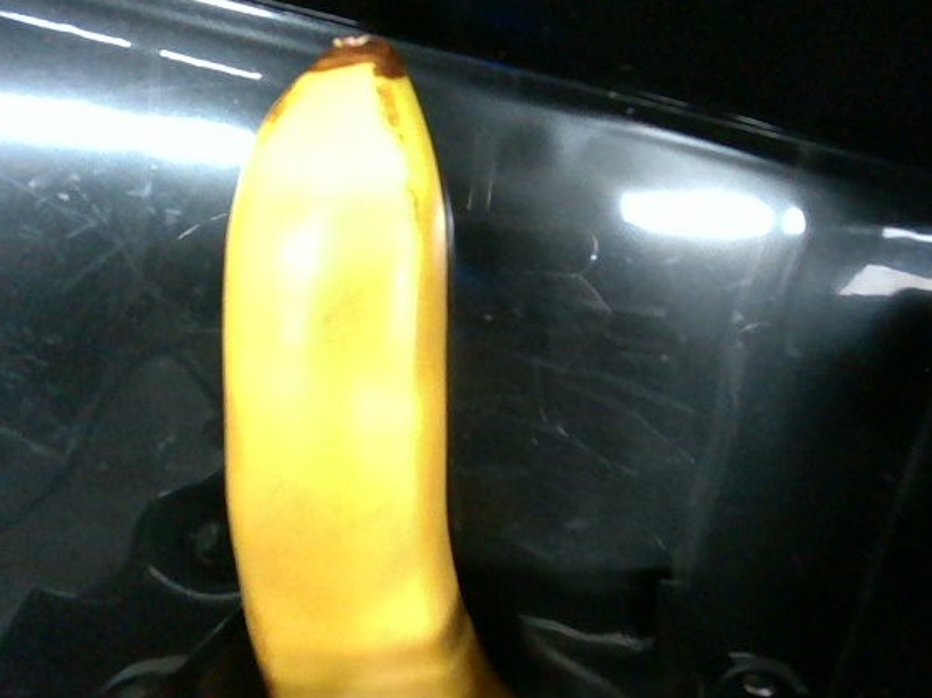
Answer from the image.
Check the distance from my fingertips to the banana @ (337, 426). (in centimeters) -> Approximately 9.0 cm.
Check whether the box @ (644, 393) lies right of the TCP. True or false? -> True.
